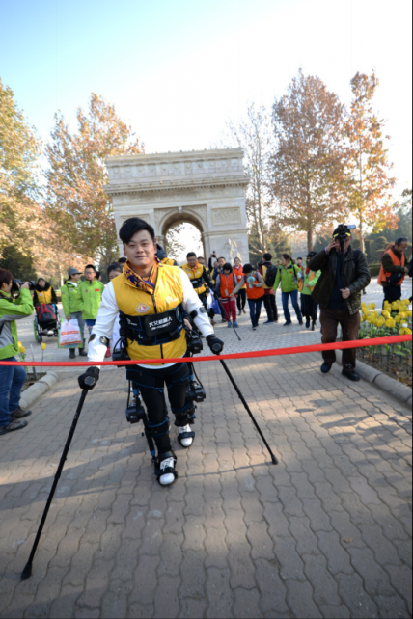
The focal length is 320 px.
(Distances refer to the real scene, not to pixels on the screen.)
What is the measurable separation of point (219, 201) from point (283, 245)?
2289cm

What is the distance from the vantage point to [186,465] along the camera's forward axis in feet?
9.96

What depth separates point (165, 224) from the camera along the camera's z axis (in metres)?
24.0

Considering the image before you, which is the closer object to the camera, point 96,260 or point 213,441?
point 213,441

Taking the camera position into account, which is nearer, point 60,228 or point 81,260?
point 60,228

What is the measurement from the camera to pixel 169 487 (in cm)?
275

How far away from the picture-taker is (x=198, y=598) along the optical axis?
71.6 inches

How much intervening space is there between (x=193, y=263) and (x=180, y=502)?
588 centimetres

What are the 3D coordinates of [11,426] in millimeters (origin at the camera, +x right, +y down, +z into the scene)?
(-2504, 1502, 4133)

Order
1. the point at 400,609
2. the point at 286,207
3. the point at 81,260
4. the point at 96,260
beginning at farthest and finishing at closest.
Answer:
the point at 81,260
the point at 96,260
the point at 286,207
the point at 400,609

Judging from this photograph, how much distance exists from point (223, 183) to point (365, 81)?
10448 millimetres

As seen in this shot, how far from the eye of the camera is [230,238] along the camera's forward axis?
21625mm

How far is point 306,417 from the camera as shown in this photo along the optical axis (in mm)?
1881

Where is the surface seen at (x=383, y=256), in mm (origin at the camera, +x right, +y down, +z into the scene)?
(3967, -1178, 7227)

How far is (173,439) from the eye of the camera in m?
3.54

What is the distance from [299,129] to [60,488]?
26.5 metres

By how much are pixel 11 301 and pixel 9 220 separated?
2609 cm

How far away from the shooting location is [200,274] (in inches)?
313

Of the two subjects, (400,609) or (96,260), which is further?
(96,260)

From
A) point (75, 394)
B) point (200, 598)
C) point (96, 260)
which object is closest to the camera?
point (200, 598)

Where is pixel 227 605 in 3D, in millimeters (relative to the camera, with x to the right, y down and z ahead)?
(113, 1615, 1756)

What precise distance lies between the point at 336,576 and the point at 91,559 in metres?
1.62

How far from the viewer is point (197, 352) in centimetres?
290
